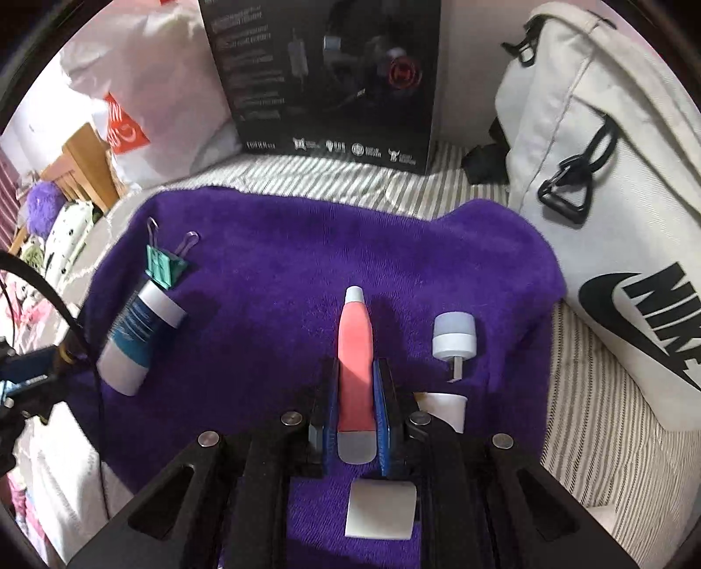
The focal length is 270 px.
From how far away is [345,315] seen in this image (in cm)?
13.2

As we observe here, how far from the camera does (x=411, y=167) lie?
22.5cm

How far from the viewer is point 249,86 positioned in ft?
0.604

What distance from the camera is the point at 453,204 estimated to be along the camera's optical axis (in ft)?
0.681

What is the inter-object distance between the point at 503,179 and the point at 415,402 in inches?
8.98

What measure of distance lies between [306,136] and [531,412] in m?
0.281

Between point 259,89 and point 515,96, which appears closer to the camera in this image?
point 515,96

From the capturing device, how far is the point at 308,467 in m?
0.065

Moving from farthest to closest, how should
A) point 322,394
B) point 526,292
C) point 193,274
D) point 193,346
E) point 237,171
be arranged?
point 237,171 → point 193,274 → point 193,346 → point 526,292 → point 322,394

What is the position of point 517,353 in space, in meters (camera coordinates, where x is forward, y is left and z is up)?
(0.121, -0.085, -0.029)

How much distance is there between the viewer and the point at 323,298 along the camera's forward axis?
0.537 ft

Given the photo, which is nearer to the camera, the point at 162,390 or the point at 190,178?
the point at 162,390

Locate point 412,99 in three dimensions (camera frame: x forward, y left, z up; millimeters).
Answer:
(164, -44, 153)

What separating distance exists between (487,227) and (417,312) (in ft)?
0.219

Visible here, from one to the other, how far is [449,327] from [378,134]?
0.177 m

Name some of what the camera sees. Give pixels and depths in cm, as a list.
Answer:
- towel (307, 263): 17.6 cm
- coral pink pen-shaped tube (354, 346): 12.2 cm
- stem (454, 337): 12.5 cm

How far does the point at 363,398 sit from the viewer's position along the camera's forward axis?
0.365ft

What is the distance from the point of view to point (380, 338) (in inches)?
5.85
